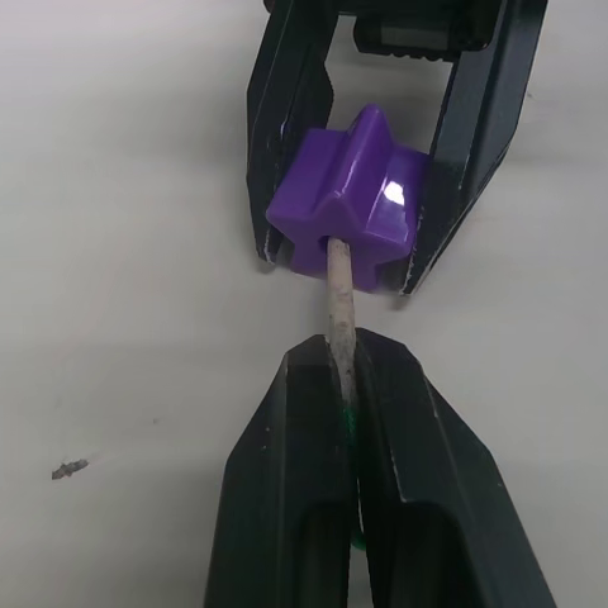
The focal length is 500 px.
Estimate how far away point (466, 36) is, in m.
0.11
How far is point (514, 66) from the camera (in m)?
0.10
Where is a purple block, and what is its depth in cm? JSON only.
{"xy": [354, 198], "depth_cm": 10.9}
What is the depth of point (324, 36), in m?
0.13
